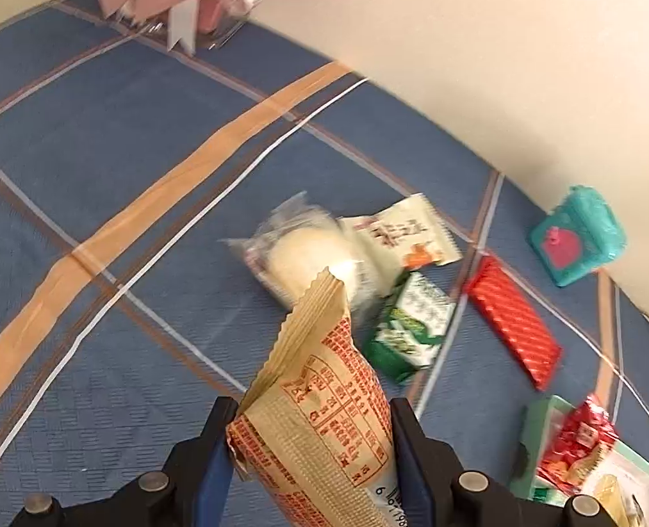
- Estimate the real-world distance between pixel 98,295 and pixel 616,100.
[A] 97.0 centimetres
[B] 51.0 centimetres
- [B] 51.0 centimetres
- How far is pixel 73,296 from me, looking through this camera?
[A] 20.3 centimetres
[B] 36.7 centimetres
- [A] 20.3 centimetres
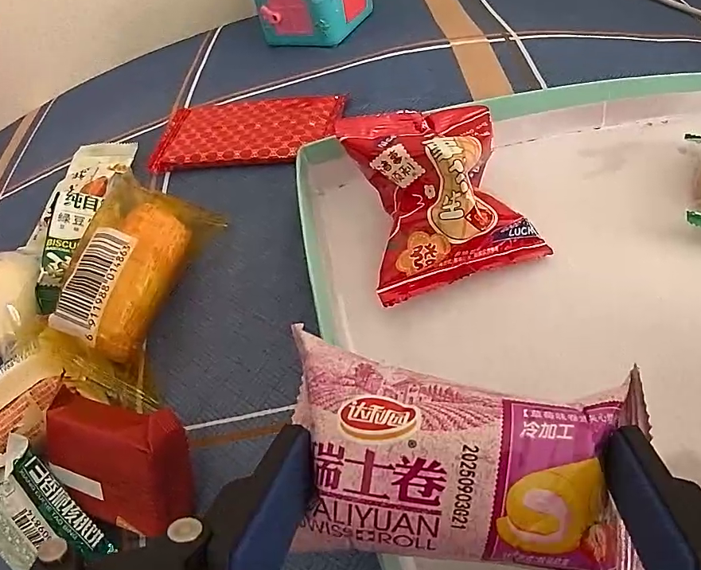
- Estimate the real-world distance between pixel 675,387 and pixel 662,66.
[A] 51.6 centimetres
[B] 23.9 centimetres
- [B] 23.9 centimetres
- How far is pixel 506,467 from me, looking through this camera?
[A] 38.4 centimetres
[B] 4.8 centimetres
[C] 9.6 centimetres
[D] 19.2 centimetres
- [C] 9.6 centimetres
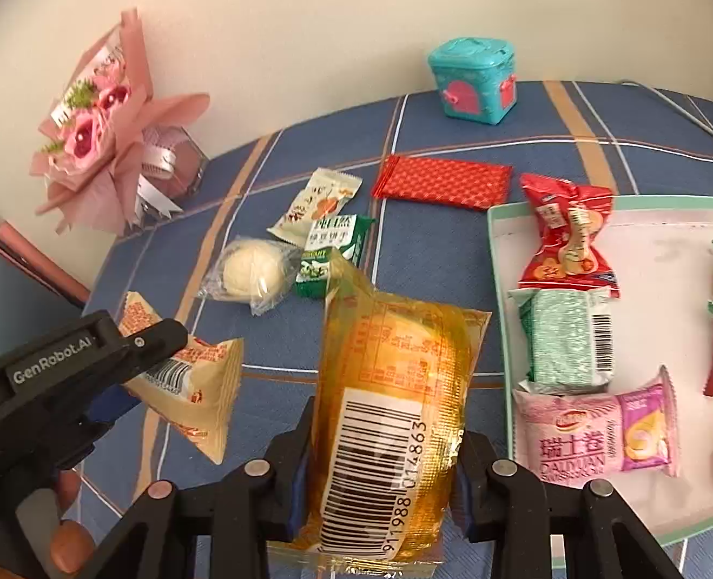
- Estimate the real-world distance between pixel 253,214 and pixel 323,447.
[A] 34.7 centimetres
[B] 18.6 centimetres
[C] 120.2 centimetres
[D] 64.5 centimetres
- [A] 34.7 centimetres
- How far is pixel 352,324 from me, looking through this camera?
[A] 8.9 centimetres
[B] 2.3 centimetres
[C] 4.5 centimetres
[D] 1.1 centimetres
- [A] 8.9 centimetres
